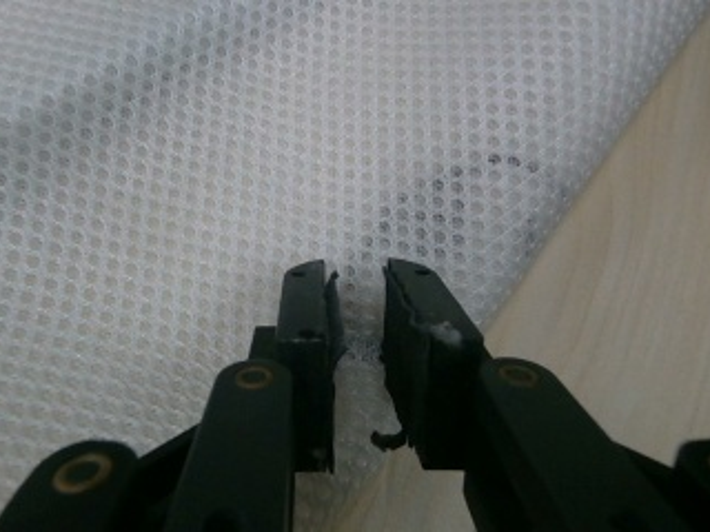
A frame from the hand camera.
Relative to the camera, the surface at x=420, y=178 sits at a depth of 10.5 centimetres.
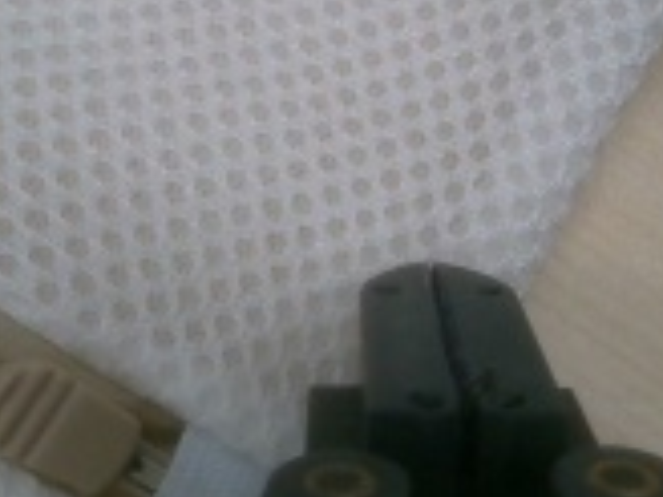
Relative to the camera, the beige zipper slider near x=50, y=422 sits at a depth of 10.3 centimetres.
